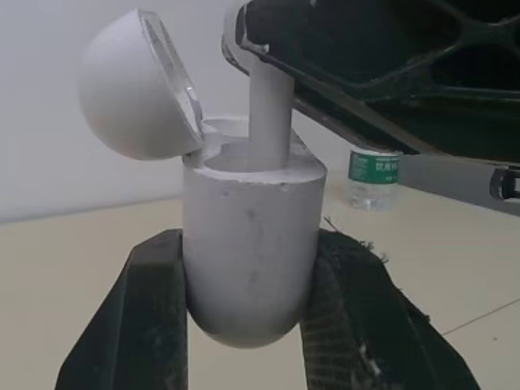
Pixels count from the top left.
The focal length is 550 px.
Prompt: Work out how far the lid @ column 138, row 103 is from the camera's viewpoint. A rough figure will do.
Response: It's roughly 0.07 m from the lens.

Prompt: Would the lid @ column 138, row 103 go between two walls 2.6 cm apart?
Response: Yes.

